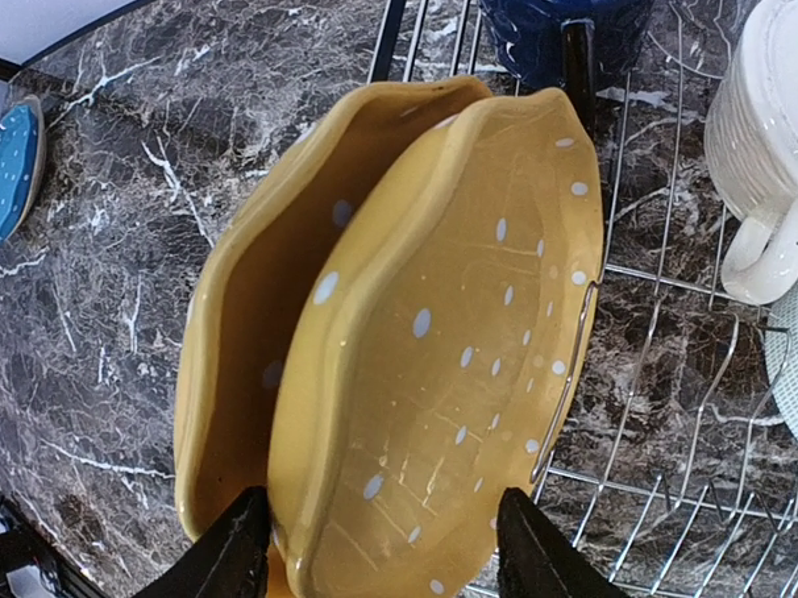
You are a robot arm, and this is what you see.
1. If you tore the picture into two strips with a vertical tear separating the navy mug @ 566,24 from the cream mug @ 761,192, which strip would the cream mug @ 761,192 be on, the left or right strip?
right
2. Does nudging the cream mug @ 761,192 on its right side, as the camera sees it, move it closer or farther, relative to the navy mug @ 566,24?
closer
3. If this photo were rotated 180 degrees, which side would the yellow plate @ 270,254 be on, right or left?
right
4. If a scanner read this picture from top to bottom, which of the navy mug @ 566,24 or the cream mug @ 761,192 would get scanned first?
the navy mug
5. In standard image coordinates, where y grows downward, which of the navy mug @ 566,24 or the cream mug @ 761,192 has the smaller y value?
the navy mug
